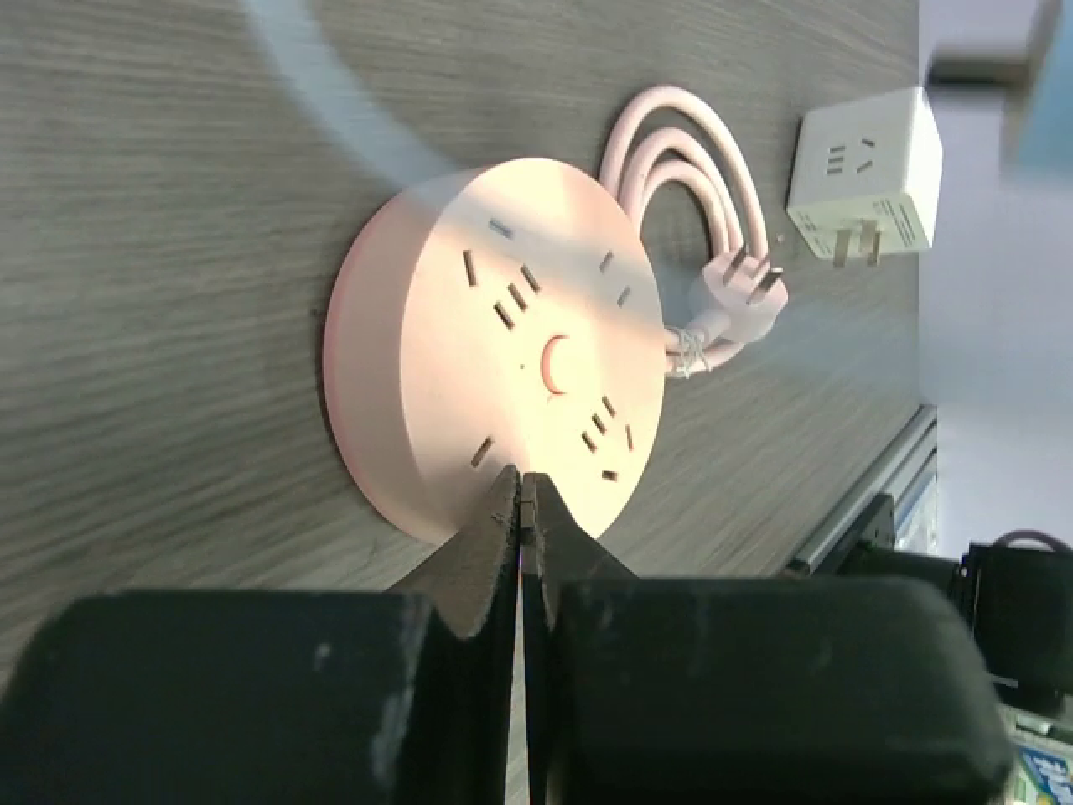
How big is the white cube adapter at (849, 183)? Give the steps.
True size ≈ 8.3 cm
Edges: (786, 198), (941, 163)
Apparent size = sqrt((941 - 786)^2 + (198 - 163)^2) = 159 px
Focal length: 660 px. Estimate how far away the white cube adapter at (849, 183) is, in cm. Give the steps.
Distance from the camera = focal length * true size / apparent size = 660 * 8.3 / 159 = 34.5 cm
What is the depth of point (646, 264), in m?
0.193
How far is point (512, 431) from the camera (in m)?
0.151
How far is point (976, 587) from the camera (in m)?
0.371
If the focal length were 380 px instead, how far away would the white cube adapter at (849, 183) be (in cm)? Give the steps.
Distance from the camera = focal length * true size / apparent size = 380 * 8.3 / 159 = 19.8 cm
